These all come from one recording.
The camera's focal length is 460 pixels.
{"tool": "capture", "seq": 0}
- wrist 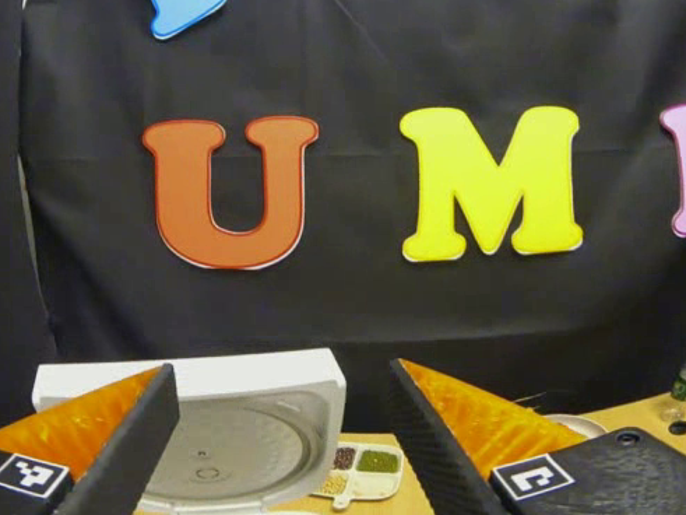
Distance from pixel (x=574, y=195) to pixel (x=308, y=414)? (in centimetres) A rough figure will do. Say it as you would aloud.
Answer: Sixty-three centimetres.
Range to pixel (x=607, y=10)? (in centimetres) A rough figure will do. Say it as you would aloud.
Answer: Sixty centimetres.
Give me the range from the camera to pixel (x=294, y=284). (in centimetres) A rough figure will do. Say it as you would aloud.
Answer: Seventy-five centimetres.
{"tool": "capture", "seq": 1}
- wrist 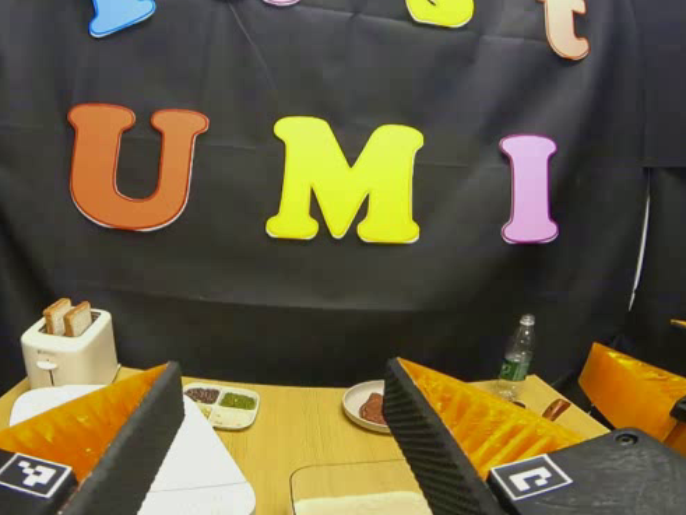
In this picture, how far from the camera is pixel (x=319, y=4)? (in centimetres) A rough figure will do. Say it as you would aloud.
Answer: Eighty-two centimetres.
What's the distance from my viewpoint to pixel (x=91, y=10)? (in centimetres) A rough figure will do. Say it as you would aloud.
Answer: Seventy-two centimetres.
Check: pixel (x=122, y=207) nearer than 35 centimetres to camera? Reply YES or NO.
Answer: NO.
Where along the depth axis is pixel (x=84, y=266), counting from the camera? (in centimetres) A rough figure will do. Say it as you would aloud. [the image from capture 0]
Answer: Seventy-three centimetres.
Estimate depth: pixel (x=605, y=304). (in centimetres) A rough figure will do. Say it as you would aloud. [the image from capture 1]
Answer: Ninety-seven centimetres.
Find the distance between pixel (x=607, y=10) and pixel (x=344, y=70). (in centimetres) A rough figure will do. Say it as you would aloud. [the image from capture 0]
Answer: Fifty-three centimetres.
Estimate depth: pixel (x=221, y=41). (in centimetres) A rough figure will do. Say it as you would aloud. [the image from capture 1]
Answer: Eighty-one centimetres.
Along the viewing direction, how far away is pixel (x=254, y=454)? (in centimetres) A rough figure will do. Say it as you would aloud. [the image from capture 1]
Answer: Sixty-three centimetres.
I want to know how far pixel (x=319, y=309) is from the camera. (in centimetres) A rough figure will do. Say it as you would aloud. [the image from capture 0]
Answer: Seventy-six centimetres.
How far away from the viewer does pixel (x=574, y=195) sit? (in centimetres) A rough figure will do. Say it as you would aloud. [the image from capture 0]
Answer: Seventy-one centimetres.
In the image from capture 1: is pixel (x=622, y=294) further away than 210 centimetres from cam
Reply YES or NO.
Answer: NO.
